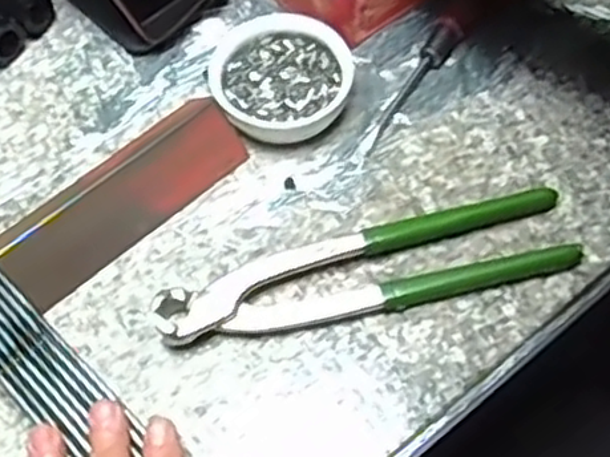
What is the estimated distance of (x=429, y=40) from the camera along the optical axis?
0.476 meters

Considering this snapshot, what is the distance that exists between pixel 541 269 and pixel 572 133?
0.291 feet

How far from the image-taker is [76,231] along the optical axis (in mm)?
422

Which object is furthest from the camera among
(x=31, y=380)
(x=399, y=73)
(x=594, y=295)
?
(x=399, y=73)

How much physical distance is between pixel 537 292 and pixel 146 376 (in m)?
0.187

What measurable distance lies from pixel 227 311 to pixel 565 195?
0.589ft

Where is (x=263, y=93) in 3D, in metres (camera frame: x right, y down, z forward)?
(-0.022, -0.072, 0.459)

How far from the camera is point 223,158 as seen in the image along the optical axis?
0.439 m

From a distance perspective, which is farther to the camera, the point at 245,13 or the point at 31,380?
the point at 245,13

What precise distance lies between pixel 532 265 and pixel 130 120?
8.79 inches

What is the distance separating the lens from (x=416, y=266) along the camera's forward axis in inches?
16.51

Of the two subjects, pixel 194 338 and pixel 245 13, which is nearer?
pixel 194 338

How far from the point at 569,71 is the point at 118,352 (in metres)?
0.283

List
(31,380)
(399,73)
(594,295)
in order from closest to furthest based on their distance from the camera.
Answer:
(31,380)
(594,295)
(399,73)

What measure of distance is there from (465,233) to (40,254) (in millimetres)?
207

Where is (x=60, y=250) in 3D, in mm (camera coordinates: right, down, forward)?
(-118, 11, 419)

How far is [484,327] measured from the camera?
0.402m

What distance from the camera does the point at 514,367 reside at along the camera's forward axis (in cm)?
39.9

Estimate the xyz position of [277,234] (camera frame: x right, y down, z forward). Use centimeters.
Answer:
(-1.4, 0.3, 42.9)

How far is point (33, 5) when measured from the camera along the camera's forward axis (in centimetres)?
48.7

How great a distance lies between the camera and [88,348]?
1.324 ft

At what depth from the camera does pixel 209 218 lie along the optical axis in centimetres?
43.5
